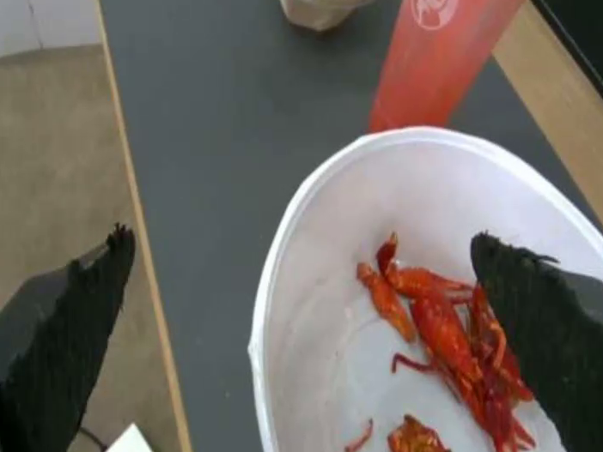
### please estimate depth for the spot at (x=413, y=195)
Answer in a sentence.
It's 28.7 cm away.

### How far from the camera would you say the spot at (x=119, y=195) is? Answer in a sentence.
It's roughly 112.8 cm from the lens.

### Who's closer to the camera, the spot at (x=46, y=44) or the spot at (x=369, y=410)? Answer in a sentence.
Pretty sure it's the spot at (x=369, y=410).

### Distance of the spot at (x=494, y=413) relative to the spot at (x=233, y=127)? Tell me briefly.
approx 25.2 cm

